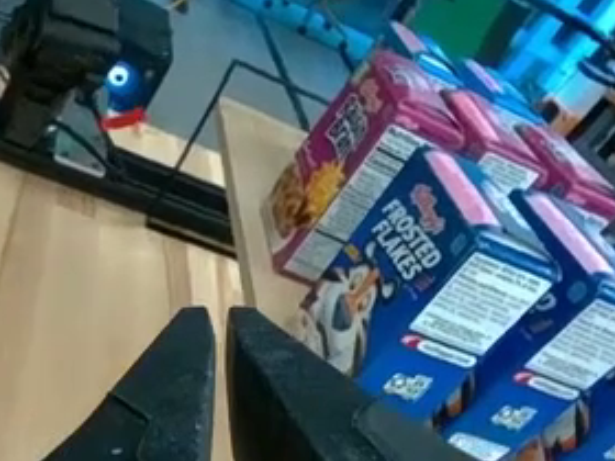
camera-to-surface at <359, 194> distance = 39.8 cm
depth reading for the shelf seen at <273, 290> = 40.9 cm
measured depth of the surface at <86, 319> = 51.8 cm
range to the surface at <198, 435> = 6.7 cm
